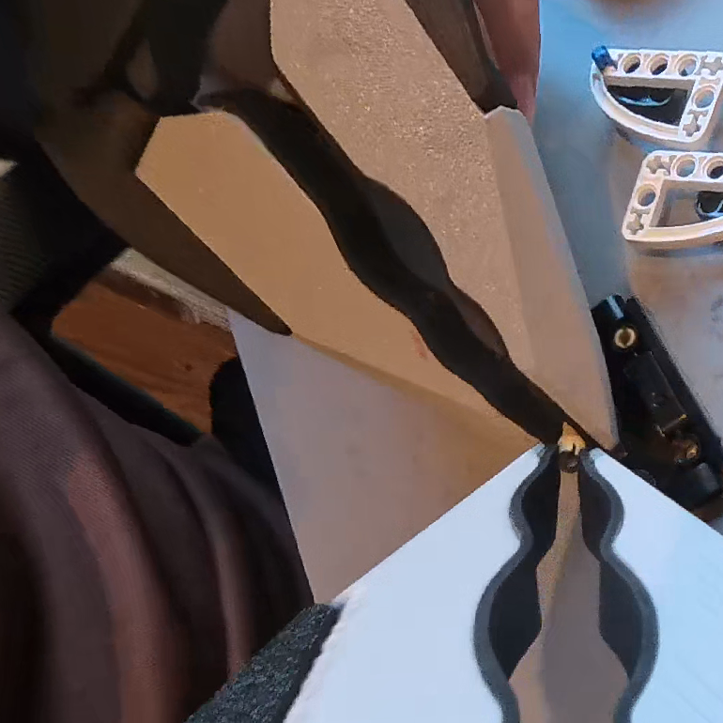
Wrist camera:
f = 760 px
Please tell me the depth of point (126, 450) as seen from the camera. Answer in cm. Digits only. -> 34
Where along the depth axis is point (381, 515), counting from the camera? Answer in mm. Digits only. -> 227
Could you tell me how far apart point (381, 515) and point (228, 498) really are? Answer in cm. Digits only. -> 15
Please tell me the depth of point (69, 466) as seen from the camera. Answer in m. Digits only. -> 0.31
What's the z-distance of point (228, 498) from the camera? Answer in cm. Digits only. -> 36
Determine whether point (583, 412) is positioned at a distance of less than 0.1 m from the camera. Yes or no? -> no
